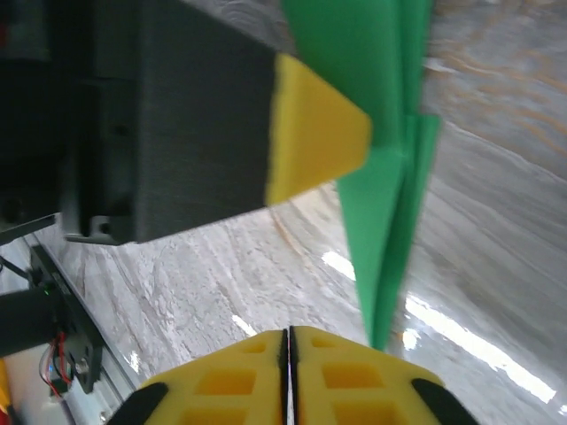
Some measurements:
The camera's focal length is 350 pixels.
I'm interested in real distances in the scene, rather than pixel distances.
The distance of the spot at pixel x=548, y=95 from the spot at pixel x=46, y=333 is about 43.5 centimetres.
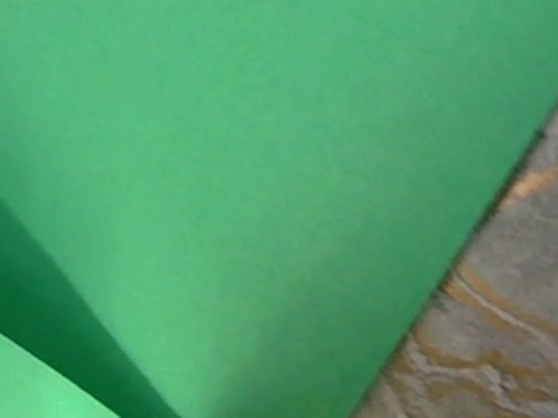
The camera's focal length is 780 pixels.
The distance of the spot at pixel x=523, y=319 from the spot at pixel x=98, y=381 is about 5.7 centimetres.
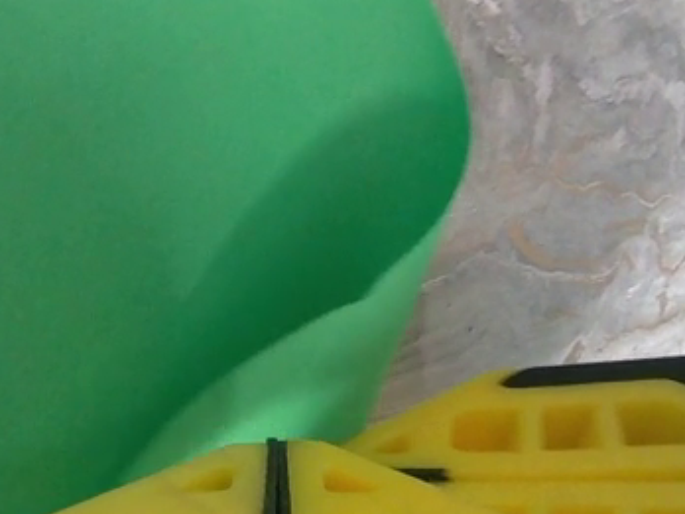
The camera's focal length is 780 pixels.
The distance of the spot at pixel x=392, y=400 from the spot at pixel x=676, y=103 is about 10.8 centimetres.
